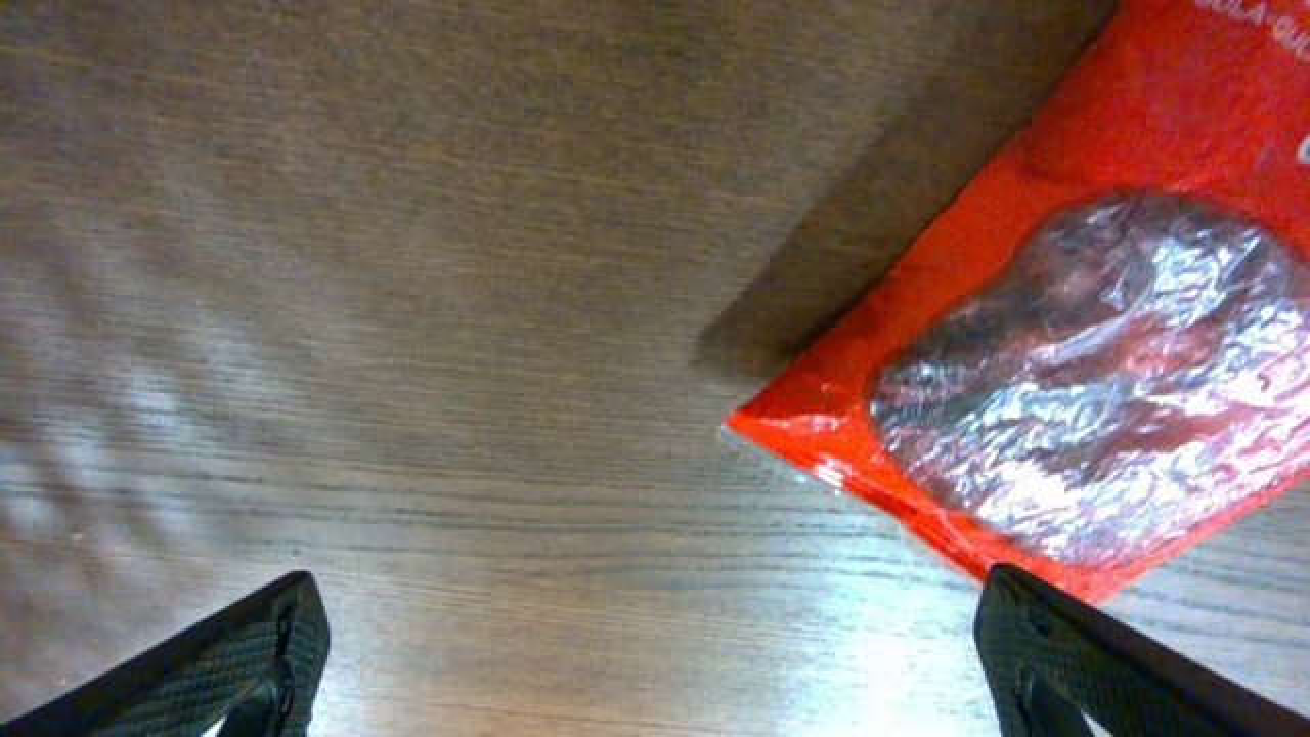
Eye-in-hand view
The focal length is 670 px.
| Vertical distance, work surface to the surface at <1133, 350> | 0.03 m |
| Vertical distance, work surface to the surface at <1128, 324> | 0.03 m |
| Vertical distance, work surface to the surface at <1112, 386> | 0.03 m |
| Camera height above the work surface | 0.15 m |
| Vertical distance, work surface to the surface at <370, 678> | 0.00 m |
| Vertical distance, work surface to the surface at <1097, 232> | 0.02 m |
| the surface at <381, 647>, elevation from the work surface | 0.00 m |
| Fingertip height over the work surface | 0.08 m |
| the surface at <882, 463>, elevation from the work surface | 0.02 m |
